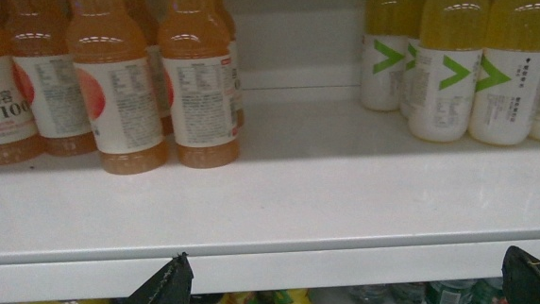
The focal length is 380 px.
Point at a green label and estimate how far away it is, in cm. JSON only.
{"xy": [447, 300], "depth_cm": 49.6}
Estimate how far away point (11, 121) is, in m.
0.371
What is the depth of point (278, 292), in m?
0.483
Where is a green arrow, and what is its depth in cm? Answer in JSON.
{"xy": [496, 77], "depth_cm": 37.6}
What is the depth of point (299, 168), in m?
0.372
